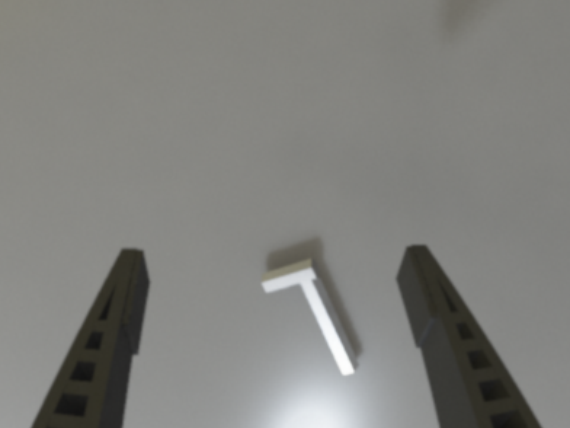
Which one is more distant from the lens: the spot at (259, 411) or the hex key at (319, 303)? The spot at (259, 411)
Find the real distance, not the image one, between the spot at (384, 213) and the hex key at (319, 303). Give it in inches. 1.9 inches
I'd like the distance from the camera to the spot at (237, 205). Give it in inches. 8.1 inches
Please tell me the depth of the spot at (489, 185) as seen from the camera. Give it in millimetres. 175 millimetres
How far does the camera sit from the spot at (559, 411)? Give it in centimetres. 20.2 centimetres
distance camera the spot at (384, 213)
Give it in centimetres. 19.0 centimetres
